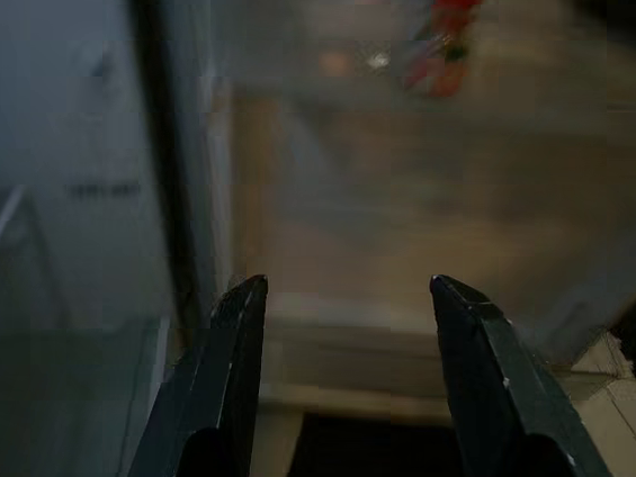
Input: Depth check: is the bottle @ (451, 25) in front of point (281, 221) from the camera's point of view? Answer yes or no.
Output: Yes
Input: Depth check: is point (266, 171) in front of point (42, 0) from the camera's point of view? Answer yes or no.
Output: No
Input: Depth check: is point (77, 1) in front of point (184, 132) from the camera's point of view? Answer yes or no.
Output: Yes
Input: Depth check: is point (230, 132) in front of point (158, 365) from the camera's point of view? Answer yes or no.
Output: Yes
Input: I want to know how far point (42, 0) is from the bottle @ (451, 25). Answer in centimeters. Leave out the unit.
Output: 26.7
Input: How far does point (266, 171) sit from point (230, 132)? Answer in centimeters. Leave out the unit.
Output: 7.1
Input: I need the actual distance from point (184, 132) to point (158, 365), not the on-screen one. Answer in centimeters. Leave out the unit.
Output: 29.4
